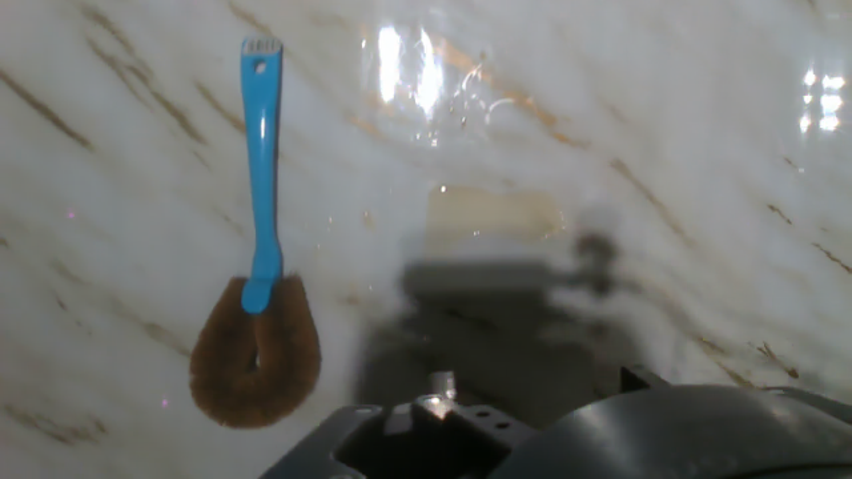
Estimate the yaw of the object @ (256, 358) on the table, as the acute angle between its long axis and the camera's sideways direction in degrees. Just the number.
88
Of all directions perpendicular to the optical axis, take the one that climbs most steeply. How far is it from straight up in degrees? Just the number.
83
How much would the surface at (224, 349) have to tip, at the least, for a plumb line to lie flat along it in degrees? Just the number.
86
